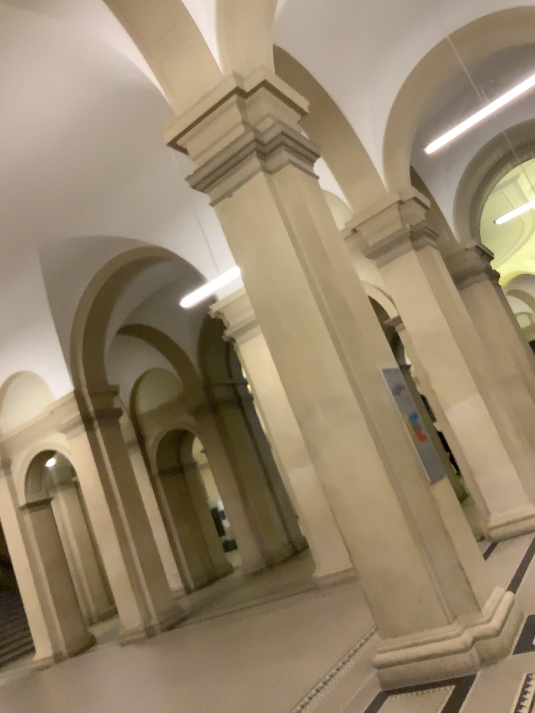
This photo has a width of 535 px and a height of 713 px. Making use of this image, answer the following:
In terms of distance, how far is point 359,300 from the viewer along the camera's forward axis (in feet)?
15.9

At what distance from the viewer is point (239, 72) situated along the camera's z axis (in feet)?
16.0

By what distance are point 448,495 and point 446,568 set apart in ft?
1.88

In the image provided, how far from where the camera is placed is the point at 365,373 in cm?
452

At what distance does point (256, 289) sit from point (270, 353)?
0.53m

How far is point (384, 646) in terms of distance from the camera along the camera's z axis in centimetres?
423

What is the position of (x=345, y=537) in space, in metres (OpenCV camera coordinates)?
(0.59, 1.40, 4.44)

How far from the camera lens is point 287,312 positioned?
4715 millimetres

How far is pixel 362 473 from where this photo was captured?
4.36 metres

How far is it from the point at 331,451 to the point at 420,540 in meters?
0.88

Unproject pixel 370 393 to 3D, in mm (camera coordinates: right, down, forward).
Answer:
(782, 328, 4484)

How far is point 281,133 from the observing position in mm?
4980

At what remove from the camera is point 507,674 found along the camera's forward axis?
12.0 ft

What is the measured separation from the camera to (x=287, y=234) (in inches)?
188

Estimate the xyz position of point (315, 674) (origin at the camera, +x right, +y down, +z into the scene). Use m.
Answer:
(0.40, 2.63, 4.85)
